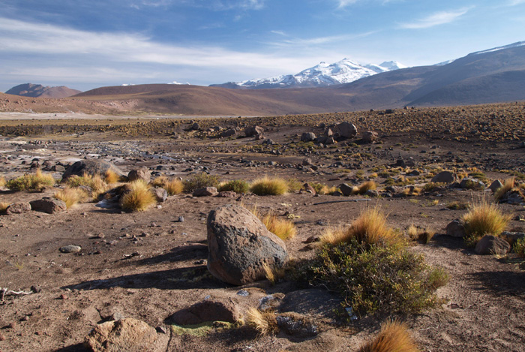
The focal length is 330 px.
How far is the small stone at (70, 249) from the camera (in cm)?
576.2
